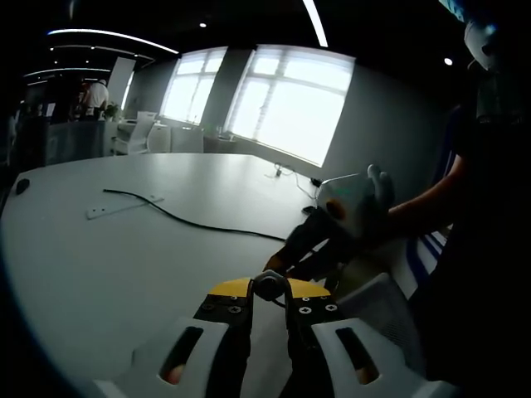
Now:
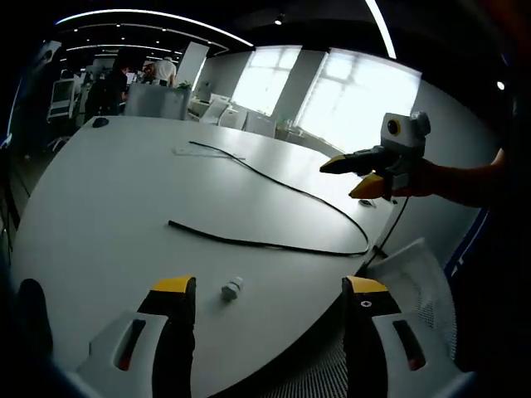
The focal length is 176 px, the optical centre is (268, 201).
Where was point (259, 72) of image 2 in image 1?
[185, 80]
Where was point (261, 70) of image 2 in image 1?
[187, 78]
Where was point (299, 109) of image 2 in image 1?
[227, 112]
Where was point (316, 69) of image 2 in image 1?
[242, 68]
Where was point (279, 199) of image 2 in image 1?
[207, 252]
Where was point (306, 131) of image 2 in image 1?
[237, 135]
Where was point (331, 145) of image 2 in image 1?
[265, 145]
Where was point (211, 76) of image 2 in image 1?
[138, 91]
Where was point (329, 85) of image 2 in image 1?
[257, 83]
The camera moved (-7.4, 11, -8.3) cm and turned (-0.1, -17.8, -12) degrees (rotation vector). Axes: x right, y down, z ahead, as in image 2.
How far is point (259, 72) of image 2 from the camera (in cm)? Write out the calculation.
In image 1: (185, 80)
Lens distortion: too large to triangulate
Depth ≈ 366.3 cm
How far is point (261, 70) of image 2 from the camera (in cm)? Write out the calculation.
In image 1: (187, 78)
Lens distortion: too large to triangulate
Depth ≈ 360.1 cm
